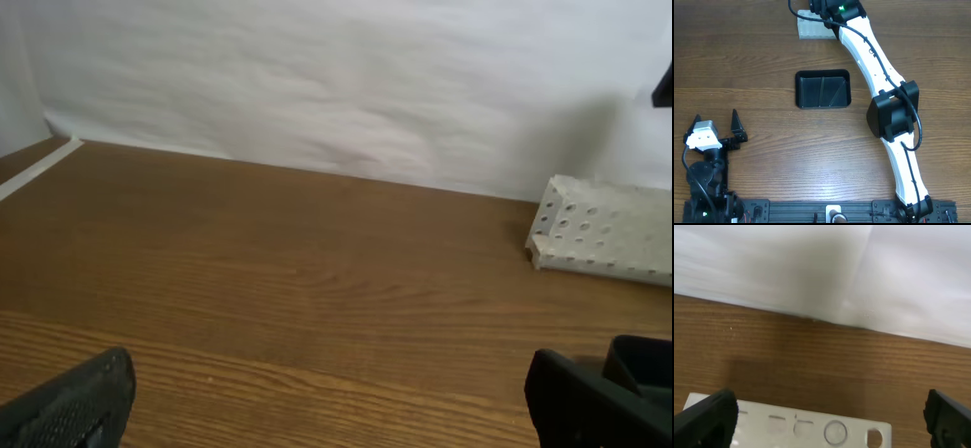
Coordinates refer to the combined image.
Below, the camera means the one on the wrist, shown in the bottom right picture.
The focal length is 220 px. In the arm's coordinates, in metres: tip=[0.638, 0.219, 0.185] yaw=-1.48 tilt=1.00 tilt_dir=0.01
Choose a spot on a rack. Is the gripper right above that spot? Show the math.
Rack: pixel (766, 419)
Going straight down, the gripper lands at: (815, 426)
Offset right in the picture ~ -0.041 m
Offset up in the picture ~ 0.004 m
Picture right, in the arm's axes = (cos(yaw), sin(yaw)) = (cos(-1.48), sin(-1.48)) = (0.091, -0.996)
Picture up, in the arm's axes = (-sin(yaw), cos(yaw)) = (0.996, 0.091)
Move = offset right * picture right + offset up * picture up = -0.041 * (0.091, -0.996) + 0.004 * (0.996, 0.091) = (0.000, 0.041) m
Target = tip + move = (0.638, 0.219) + (0.000, 0.041) = (0.638, 0.260) m
Length of the move = sqrt(0.000**2 + 0.041**2) = 0.041 m
Lined up (within 0.02 m)? 0.041 >= 0.02, so no
